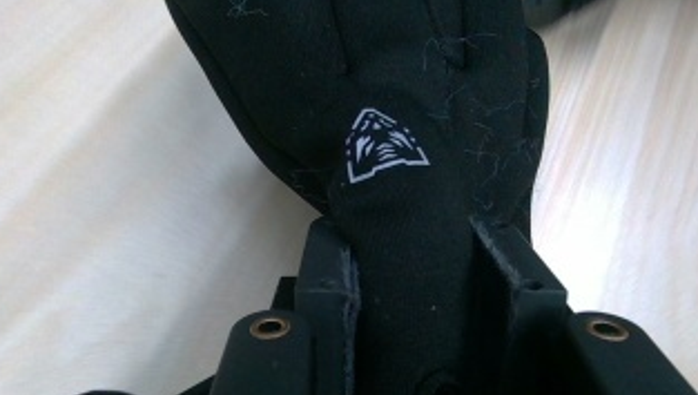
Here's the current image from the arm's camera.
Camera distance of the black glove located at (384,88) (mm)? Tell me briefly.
Maybe 107mm.

